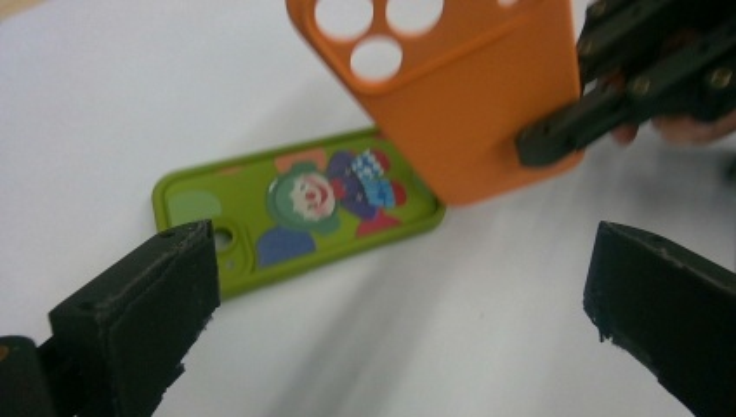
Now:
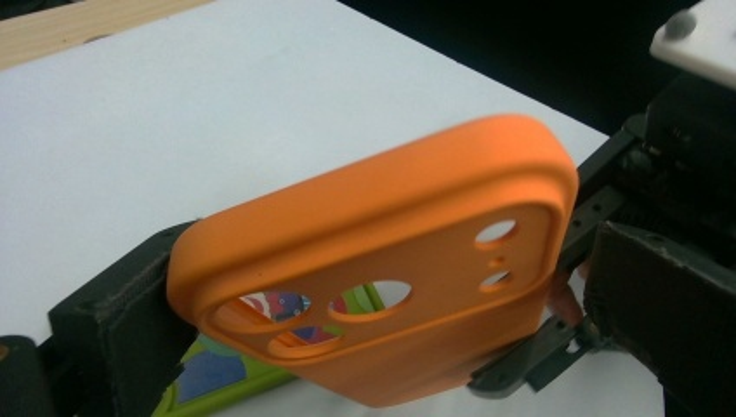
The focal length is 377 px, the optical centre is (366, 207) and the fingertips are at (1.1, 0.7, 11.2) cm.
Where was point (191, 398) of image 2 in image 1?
[272, 263]
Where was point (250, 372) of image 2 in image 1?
[320, 246]
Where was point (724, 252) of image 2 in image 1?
out of view
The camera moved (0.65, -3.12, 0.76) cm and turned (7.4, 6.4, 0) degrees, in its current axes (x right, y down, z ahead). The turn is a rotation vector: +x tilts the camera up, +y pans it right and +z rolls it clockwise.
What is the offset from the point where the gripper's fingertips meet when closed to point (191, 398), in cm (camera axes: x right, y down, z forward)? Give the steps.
Match in image 1: (272, 263)
Lens distortion: small
Corrected for the turn = (272, 263) rotated by (-7.4, -6.4, 0) degrees = (222, 317)
Shift in y = 317 - 398 = -81 px
Pixels from centre = 317 - 207 = 110 px
Depth = (focal length * move down - pixels from centre * move ahead) / shift = (377 * (-3.12) - 110 * 0.76) / (-81) = (-1176.24 - 83.6) / (-81) = -1259.84 / (-81) = 15.6 cm
Right of the camera = (x - centre x) * depth / focal length = (191 - 366) * 15.6 / 377 = -7.2 cm
Down from the camera = (y - centre y) * depth / focal length = (398 - 207) * 15.6 / 377 = 7.9 cm
From the fingertips = (right, down, depth) - fingertips = (-7.2, 7.9, 15.6) - (1.1, 0.7, 11.2) = (-8.3, 7.2, 4.4) cm
Between the fingers? no
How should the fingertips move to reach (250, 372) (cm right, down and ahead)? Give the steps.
Match in image 1: (320, 246)
Lens distortion: small
Corrected for the turn = (320, 246) rotated by (-7.4, -6.4, 0) degrees = (275, 298)
Shift in y = 298 - 372 = -74 px
Pixels from centre = 298 - 207 = 91 px
Depth = (focal length * move down - pixels from centre * move ahead) / shift = (377 * (-3.12) - 91 * 0.76) / (-74) = (-1176.24 - 69.16) / (-74) = -1245.4 / (-74) = 16.8 cm
Right of the camera = (x - centre x) * depth / focal length = (250 - 366) * 16.8 / 377 = -5.2 cm
Down from the camera = (y - centre y) * depth / focal length = (372 - 207) * 16.8 / 377 = 7.4 cm
From the fingertips = (right, down, depth) - fingertips = (-5.2, 7.4, 16.8) - (1.1, 0.7, 11.2) = (-6.3, 6.7, 5.6) cm
Between the fingers? no
